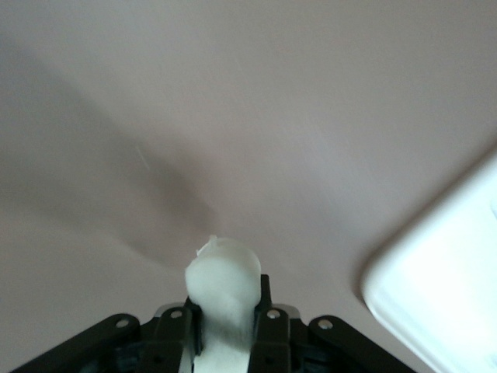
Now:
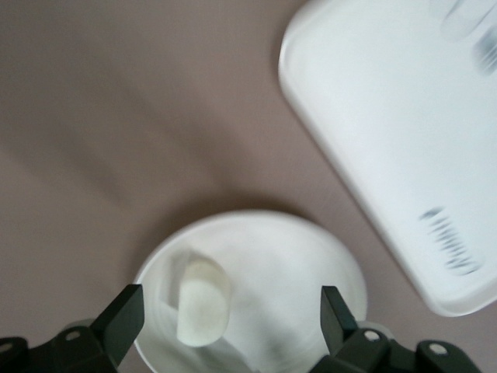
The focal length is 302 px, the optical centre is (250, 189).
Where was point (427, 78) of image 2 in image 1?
[477, 273]
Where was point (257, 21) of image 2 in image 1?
[337, 267]
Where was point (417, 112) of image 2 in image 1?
[470, 297]
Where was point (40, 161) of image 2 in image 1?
out of view
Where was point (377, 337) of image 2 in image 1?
on the gripper
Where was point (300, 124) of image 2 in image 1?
[375, 325]
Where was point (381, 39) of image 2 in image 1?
[440, 257]
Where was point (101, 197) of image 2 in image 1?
out of view
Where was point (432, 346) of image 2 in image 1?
on the gripper
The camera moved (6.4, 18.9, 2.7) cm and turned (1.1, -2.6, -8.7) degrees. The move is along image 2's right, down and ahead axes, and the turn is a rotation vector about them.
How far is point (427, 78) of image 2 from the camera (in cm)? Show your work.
In image 1: (477, 273)
Lens distortion: small
With the camera's turn undone = (477, 273) rotated by (-1.1, 2.6, 8.7) degrees = (484, 318)
Parallax in y = 318 - 78 = 240 px
Pixels from centre = 318 - 189 = 129 px
Depth = (focal length * move down - pixels from centre * move ahead) / parallax = (302 * 18.9 - 129 * 2.7) / 240 = (5707.8 - 348.3) / 240 = 5359.5 / 240 = 22.3 cm
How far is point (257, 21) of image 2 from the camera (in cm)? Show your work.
In image 1: (337, 267)
Lens distortion: small
With the camera's turn undone = (337, 267) rotated by (-1.1, 2.6, 8.7) degrees = (339, 288)
Parallax in y = 288 - 21 = 267 px
Pixels from centre = 288 - 189 = 99 px
Depth = (focal length * move down - pixels from centre * move ahead) / parallax = (302 * 18.9 - 99 * 2.7) / 267 = (5707.8 - 267.3) / 267 = 5440.5 / 267 = 20.4 cm
